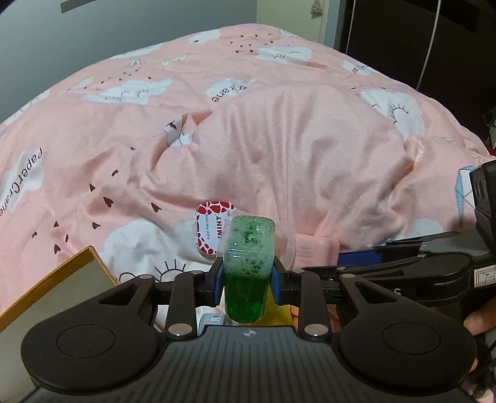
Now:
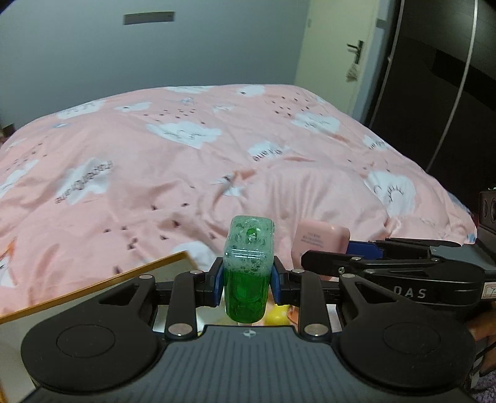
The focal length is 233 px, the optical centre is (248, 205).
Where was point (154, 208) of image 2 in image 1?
[92, 187]
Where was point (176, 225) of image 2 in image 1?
[110, 203]
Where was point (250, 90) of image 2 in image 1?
[204, 37]
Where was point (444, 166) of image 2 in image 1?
[431, 92]
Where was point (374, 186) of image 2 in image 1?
[371, 105]
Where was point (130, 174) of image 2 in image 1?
[62, 155]
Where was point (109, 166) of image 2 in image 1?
[39, 155]
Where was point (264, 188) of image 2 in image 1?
[221, 124]
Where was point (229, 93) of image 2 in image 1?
[180, 44]
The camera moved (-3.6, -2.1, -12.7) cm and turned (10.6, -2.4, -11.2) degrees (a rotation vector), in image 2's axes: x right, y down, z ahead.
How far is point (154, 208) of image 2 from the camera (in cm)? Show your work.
Match in image 1: (92, 187)
Lens distortion: too large to triangulate
Estimated depth: about 44.6 cm
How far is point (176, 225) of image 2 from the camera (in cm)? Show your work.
Match in image 1: (110, 203)
Lens distortion: too large to triangulate
Estimated depth: about 37.6 cm
